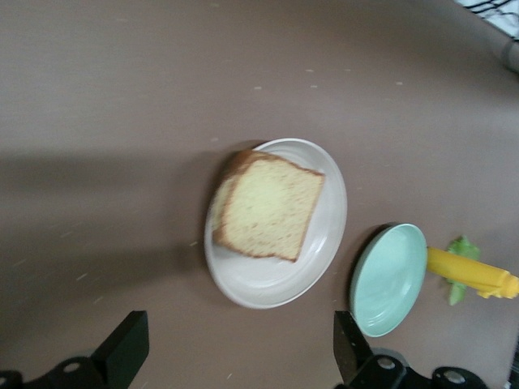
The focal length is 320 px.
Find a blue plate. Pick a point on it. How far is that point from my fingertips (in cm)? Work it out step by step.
Where the fingertips would meet: pixel (242, 316), depth ≈ 16.4 cm
Blue plate: pixel (390, 271), depth ≈ 55.1 cm
Forward = object depth - fingertip depth = 55.1 - 16.4 = 38.7 cm
Right of the fingertips ≈ 23.6 cm
Down from the fingertips ≈ 6.7 cm
Straight-line distance = √(forward² + right² + down²) = √(38.7² + 23.6² + 6.7²) = 45.8 cm
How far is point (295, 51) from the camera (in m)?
0.35
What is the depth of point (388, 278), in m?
0.55
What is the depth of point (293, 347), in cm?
44.5
